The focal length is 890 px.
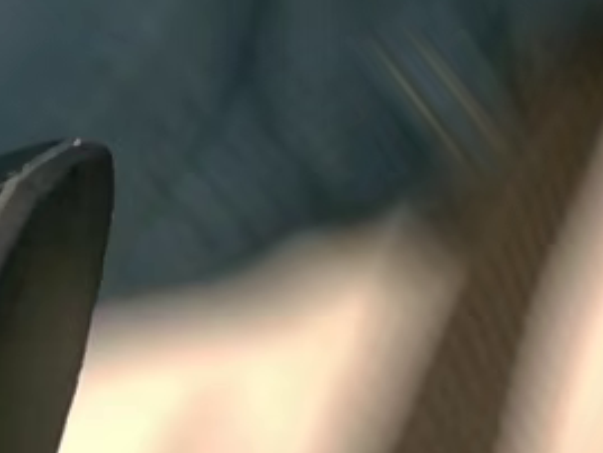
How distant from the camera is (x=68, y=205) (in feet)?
0.28

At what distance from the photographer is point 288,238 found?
0.536 feet

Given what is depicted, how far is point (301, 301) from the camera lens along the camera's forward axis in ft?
0.53

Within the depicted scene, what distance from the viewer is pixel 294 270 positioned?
16.3 centimetres

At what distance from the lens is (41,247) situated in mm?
76

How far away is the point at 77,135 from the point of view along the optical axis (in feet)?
0.50

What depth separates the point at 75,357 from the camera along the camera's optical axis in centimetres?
9.0

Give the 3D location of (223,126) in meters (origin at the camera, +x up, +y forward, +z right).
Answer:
(0.018, 0.158, -0.014)

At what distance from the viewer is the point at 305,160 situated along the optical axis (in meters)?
0.16

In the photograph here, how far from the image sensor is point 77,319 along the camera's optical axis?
9.0 cm
